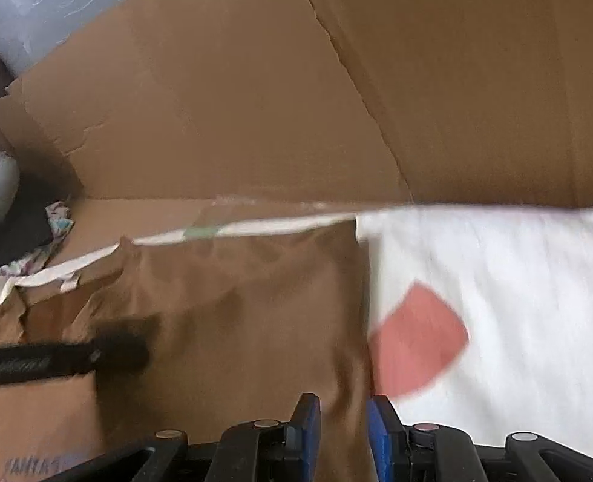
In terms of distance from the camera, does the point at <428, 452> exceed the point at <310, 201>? no
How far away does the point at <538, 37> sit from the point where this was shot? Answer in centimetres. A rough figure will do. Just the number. 17
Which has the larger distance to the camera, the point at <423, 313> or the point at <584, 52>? point at <423, 313>
